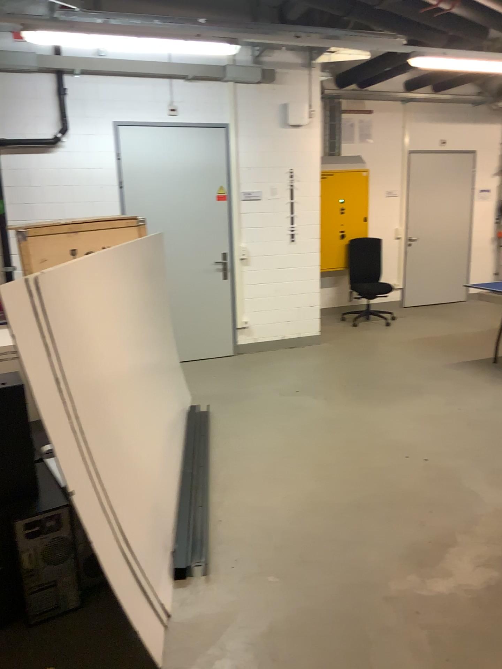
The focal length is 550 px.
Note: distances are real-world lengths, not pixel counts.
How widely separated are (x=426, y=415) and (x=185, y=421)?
1.76 meters

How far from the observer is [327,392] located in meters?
4.65

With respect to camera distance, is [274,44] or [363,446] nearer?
[363,446]

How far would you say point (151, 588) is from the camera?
2.12m

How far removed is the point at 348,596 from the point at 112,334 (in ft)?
5.10

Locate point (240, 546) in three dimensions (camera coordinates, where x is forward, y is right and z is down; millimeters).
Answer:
(2570, -44, 1016)

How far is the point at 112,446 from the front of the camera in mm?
2293

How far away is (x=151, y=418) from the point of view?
3.09 meters

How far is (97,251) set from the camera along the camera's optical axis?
8.93 feet

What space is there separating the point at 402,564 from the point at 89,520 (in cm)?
136

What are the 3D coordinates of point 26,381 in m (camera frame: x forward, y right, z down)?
(1.71, -0.69, 0.17)

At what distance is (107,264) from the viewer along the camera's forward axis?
2.74m

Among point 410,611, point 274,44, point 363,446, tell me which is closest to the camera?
point 410,611

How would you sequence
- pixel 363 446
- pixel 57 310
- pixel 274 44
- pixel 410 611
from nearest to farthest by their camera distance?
pixel 57 310 < pixel 410 611 < pixel 363 446 < pixel 274 44

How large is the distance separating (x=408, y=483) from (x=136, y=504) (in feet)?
5.09

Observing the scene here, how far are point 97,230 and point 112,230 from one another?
10cm

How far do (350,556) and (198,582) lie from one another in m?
0.68

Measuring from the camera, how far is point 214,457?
351 cm

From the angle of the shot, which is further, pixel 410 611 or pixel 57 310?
pixel 410 611

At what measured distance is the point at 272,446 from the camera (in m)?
3.63

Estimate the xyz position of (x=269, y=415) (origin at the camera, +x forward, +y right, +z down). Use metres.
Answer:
(4.18, 0.15, 0.67)

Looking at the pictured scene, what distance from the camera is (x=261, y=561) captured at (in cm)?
245
